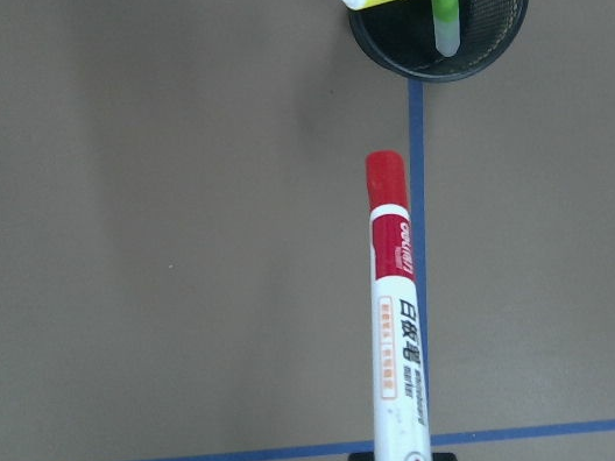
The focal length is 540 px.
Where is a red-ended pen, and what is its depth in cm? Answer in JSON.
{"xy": [400, 401], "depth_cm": 15.3}
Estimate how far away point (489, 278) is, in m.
0.401
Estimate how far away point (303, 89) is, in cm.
36.3
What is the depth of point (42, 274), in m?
0.383
